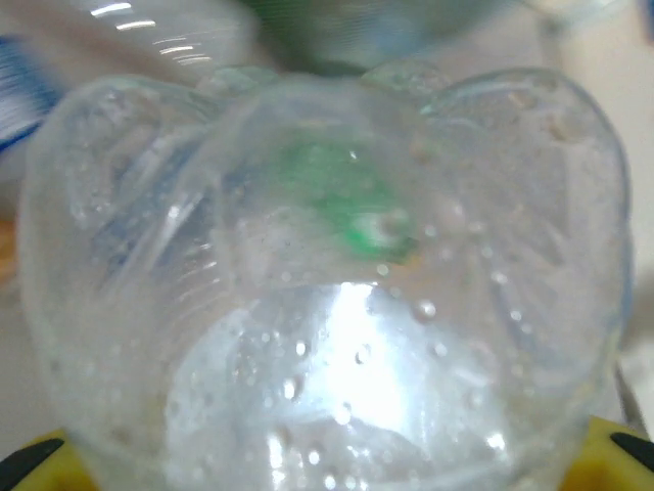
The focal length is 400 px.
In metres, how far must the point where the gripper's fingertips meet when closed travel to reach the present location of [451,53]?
0.523

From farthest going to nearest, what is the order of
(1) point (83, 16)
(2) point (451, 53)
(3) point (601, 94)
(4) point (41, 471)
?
(3) point (601, 94) > (2) point (451, 53) > (1) point (83, 16) > (4) point (41, 471)

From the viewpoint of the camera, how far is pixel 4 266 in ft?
0.529

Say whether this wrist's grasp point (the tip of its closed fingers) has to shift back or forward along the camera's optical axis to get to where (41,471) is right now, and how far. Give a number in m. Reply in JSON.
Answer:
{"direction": "back", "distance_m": 0.038}

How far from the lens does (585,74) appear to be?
2.445 feet

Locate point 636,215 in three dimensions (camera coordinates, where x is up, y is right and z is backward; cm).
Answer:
(5.0, 52.3, -67.4)

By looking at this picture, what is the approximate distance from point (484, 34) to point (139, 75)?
20.47 inches

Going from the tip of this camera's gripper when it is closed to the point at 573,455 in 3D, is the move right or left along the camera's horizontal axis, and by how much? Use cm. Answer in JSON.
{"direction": "right", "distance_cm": 3.4}

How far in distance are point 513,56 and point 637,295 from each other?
1.463ft

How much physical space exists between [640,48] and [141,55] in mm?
813

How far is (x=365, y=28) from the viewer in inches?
10.91

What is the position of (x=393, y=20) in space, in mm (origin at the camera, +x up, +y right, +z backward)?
(155, 46, -276)

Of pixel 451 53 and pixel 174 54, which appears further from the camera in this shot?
pixel 451 53

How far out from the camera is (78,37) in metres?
0.232

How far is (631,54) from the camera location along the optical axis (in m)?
0.689

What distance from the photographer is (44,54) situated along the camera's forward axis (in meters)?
0.227

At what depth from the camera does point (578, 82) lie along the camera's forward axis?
29.64 inches

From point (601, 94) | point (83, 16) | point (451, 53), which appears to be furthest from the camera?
point (601, 94)

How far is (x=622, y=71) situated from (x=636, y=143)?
134mm

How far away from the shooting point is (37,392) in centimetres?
19.8

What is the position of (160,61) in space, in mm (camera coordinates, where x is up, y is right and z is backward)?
(109, -99, -237)

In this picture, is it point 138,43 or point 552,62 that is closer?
point 138,43

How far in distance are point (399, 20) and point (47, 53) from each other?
0.222m

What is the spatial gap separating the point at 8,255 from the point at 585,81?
0.900 m

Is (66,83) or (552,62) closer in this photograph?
(66,83)

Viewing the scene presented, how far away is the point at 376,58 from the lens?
310 mm

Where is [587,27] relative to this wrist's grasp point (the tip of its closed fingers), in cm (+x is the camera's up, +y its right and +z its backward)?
(44.2, 48.3, -65.0)
